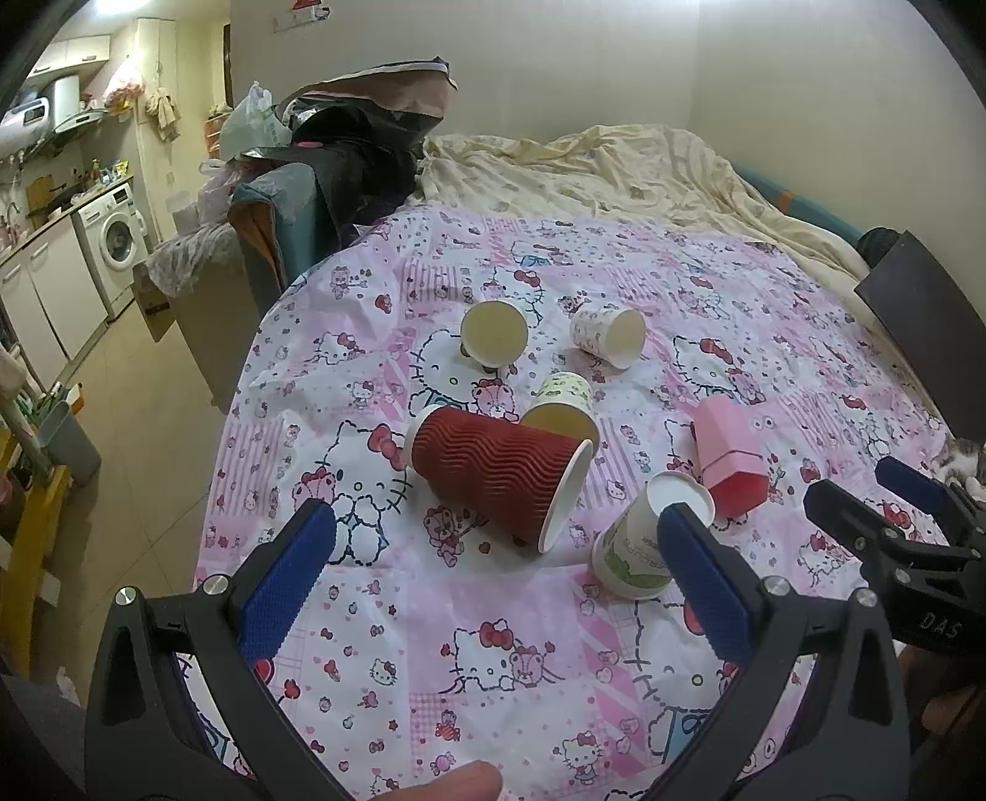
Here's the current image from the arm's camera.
[request] Write the position of the red ribbed cup relative to the camera as x, y, z, in m, using the axes x right, y down, z forward.
[reply] (0.017, 0.052, 0.237)
